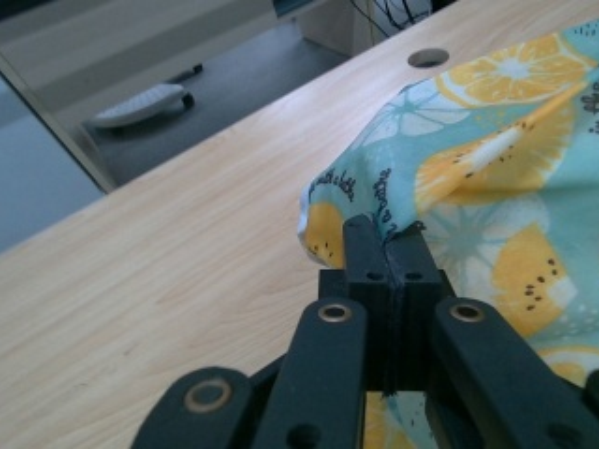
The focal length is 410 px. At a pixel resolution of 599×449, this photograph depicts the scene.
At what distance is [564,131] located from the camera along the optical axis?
112mm

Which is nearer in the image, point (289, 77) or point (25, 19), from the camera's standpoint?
point (25, 19)

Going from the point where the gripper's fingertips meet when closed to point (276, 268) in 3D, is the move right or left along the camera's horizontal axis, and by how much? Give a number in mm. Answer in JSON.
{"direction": "left", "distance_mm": 38}

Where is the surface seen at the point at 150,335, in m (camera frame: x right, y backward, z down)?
(-0.108, -0.307, 0.082)

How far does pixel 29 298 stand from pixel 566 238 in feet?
1.347

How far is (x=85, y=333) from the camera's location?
0.326 meters

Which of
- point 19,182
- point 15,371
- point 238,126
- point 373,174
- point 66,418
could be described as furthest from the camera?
point 19,182

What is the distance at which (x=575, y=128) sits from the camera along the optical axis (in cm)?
11.2

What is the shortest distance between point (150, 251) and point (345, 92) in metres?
0.273

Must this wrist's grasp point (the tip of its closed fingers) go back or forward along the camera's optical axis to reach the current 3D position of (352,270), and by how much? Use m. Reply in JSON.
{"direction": "back", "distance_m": 0.027}

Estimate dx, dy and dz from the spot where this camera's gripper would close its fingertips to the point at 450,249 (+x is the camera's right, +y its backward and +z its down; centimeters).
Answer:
(2.5, -0.7, 0.1)

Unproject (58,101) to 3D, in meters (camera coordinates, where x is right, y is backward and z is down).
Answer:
(-0.682, -1.209, -0.350)

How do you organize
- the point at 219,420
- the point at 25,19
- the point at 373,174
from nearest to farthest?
1. the point at 219,420
2. the point at 373,174
3. the point at 25,19

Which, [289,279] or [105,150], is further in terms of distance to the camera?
[105,150]

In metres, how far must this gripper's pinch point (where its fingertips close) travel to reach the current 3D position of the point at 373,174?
0.027

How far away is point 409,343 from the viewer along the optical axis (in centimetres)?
8.1

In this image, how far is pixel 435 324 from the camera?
0.230ft

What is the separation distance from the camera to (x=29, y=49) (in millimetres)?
1115

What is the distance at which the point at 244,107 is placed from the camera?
1.688 metres

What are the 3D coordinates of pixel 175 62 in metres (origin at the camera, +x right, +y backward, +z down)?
(-0.395, -1.328, -0.519)

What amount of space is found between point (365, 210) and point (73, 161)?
53.88 inches

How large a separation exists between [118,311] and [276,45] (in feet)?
6.356

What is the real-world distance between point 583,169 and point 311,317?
95 millimetres

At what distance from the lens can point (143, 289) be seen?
0.342 meters

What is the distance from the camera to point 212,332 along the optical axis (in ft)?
0.963

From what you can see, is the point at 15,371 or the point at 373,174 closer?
the point at 373,174

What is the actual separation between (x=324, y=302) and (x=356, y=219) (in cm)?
4.7
